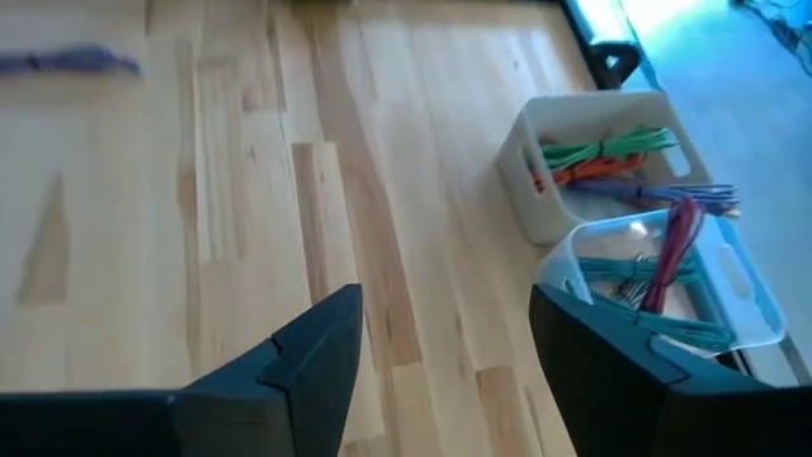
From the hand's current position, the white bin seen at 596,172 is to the right.
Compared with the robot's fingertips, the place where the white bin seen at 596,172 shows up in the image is higher.
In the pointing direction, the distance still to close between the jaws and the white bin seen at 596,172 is 34.9 centimetres.
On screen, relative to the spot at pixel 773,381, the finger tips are higher.
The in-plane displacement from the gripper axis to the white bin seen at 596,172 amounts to 19.0 centimetres right and 4.5 centimetres down.
